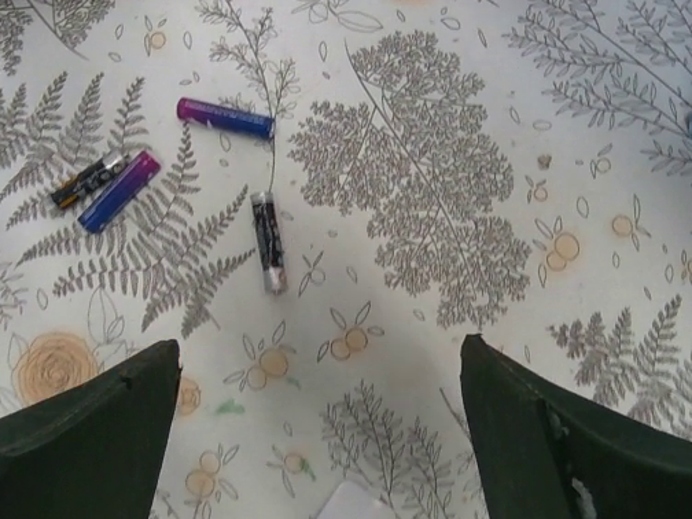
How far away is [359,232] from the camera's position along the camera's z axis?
0.762 ft

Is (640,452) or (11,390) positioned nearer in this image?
(640,452)

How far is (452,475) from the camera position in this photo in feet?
0.720

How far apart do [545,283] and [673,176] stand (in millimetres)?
69

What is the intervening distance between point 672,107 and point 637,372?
0.111 m

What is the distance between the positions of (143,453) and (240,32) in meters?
0.194

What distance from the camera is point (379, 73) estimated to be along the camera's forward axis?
0.785 feet

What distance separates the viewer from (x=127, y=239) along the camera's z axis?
237 mm

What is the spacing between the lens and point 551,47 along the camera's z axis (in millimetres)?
236

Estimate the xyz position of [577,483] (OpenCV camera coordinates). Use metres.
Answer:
(0.035, 0.034, 0.081)

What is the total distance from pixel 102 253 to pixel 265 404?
99 millimetres

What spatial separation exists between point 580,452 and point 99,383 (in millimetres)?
88

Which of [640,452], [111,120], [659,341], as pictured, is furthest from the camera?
[111,120]

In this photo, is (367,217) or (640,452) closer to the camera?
(640,452)

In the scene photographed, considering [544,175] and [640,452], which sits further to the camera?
[544,175]

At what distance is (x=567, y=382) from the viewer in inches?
8.71

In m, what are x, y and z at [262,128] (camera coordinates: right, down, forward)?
(-0.035, -0.055, 0.229)

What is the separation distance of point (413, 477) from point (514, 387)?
13.0 centimetres

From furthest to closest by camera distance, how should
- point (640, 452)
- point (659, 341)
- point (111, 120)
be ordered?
1. point (111, 120)
2. point (659, 341)
3. point (640, 452)

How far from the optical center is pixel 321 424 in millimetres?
224

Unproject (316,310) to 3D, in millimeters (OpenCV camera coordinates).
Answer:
(-13, 22, 230)

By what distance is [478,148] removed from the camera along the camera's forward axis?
0.766 feet

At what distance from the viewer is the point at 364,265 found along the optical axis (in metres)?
0.231
